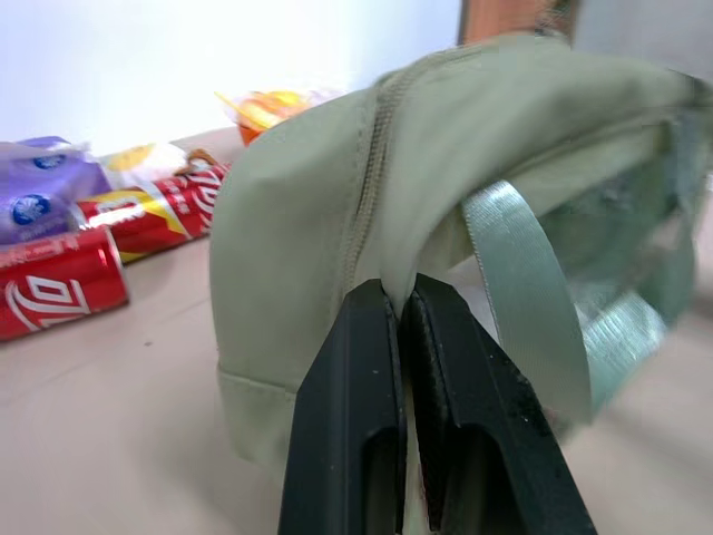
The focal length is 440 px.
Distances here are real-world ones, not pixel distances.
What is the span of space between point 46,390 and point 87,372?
21 millimetres

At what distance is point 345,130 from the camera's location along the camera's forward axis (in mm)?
107

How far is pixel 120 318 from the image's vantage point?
0.962 feet

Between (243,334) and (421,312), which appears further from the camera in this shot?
(243,334)

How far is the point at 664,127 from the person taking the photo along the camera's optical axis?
0.14 metres

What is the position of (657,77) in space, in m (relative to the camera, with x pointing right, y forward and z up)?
(0.093, 0.135, 0.059)

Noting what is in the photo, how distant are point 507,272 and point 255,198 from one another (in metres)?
0.07

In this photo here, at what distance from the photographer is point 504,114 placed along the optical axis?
0.11m

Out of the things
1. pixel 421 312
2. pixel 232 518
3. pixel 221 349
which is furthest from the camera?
pixel 232 518

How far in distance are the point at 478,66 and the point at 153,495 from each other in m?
0.20

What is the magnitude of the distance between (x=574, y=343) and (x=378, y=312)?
5.9 centimetres

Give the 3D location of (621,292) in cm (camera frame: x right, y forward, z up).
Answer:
(9.8, 16.3, -0.9)

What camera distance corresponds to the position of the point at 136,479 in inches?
7.52

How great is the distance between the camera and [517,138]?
4.12 inches

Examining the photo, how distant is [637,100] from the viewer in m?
0.13

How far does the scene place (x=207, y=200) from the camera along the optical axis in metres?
0.36

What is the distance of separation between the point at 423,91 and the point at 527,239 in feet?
0.15

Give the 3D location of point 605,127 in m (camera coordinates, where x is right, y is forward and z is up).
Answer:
(0.072, 0.126, 0.041)

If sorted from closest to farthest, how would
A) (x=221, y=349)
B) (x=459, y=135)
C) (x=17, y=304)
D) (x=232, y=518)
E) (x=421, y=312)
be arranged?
(x=421, y=312) → (x=459, y=135) → (x=221, y=349) → (x=232, y=518) → (x=17, y=304)

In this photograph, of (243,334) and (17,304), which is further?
(17,304)

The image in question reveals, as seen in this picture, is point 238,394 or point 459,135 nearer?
point 459,135

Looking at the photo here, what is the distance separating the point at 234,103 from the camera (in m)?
0.49

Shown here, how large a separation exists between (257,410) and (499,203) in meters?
0.10
